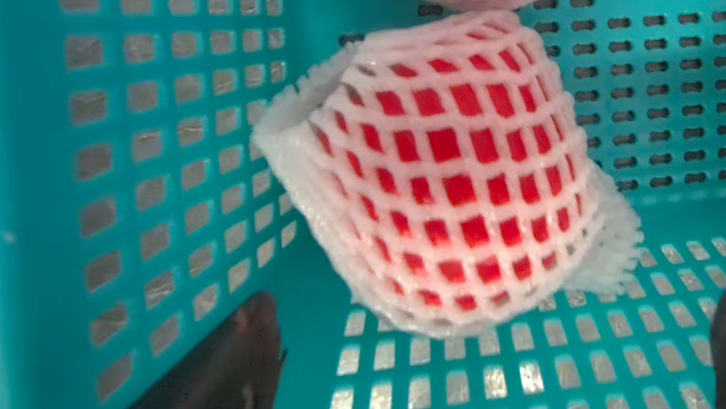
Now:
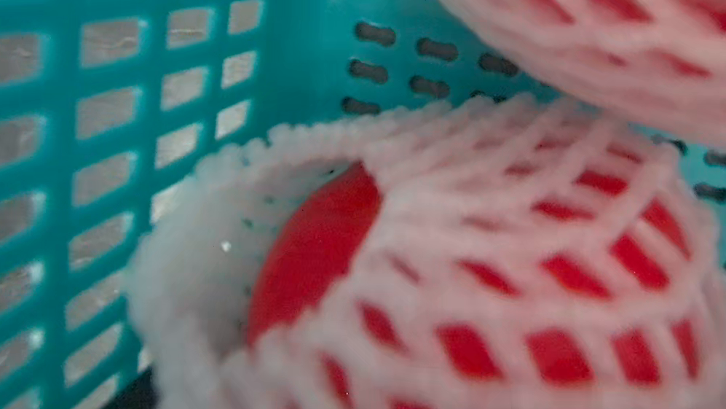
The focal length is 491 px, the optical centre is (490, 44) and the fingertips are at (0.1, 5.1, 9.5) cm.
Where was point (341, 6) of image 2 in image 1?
[324, 30]
